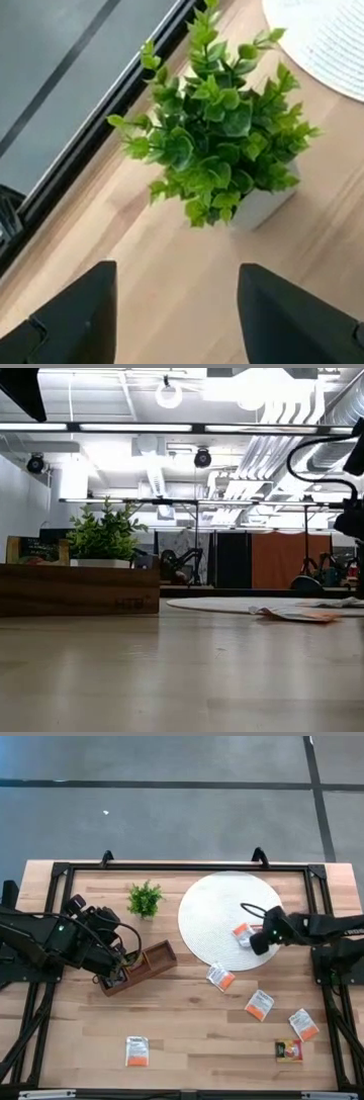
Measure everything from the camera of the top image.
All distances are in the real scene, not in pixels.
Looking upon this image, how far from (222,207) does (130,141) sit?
6.9 centimetres

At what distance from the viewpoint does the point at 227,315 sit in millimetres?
356

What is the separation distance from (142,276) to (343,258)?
168 mm

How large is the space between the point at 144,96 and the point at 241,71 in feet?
0.72

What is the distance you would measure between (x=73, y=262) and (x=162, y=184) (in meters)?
0.19

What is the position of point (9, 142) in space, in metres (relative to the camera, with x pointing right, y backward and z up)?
(-0.772, -1.981, 0.176)

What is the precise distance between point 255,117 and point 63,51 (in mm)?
1959

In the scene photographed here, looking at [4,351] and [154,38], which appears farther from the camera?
[154,38]

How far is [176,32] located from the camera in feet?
1.58

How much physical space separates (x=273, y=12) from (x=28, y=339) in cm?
44.1

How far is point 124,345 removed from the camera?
38.2cm

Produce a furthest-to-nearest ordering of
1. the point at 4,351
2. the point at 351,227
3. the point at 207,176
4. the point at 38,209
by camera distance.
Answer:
the point at 38,209, the point at 351,227, the point at 207,176, the point at 4,351

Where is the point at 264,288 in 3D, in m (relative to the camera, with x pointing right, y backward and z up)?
(0.016, -0.091, -0.021)

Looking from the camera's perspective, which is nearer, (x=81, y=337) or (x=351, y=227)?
(x=81, y=337)

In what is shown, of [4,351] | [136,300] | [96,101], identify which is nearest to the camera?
[4,351]

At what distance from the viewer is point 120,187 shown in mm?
452

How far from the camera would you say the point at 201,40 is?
0.27 meters

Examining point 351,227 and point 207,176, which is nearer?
point 207,176

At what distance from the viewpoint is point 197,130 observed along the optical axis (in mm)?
277

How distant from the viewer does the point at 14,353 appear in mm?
60

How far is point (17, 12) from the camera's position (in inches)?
92.74

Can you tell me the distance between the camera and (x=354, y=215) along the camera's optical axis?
346 mm

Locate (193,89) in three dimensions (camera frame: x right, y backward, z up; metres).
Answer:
(0.006, -0.277, 0.055)
